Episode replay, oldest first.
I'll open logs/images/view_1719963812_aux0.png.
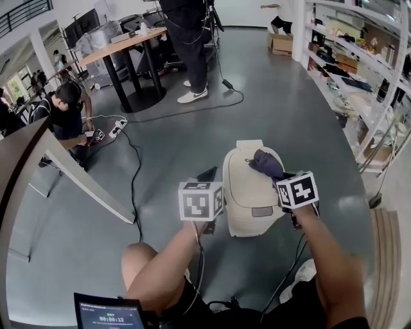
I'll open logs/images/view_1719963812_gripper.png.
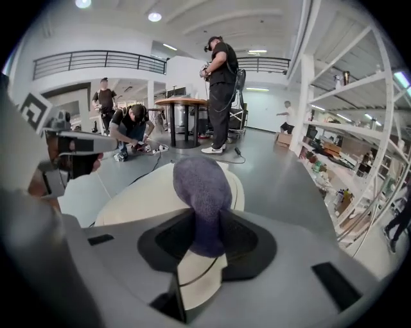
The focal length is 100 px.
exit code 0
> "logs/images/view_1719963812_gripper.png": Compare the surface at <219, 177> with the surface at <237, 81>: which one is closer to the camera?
surface at <219, 177>
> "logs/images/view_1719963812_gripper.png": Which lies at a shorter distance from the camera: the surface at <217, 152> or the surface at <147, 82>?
surface at <217, 152>
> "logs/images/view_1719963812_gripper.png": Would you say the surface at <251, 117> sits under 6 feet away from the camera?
no
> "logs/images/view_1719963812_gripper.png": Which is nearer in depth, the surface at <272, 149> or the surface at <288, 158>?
surface at <288, 158>
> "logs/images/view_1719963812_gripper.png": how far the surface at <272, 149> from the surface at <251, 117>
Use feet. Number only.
12.3
